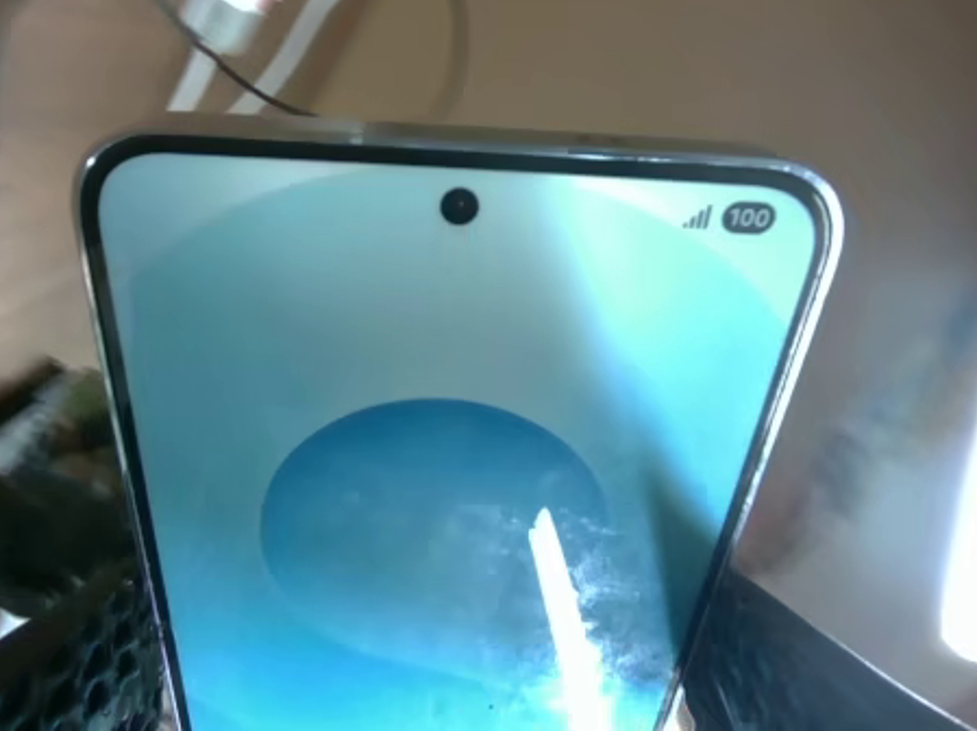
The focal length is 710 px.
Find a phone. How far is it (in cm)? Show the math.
Location: (455, 329)
Endpoints: (116, 424), (777, 424)
Apparent span = 777 - 116 = 661 px
Real span ~ 7.2 cm
Distance = focal length * real span / apparent span = 710 * 7.2 / 661 = 7.7 cm
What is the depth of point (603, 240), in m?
0.068
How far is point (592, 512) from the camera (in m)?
0.081
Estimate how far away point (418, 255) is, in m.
0.069
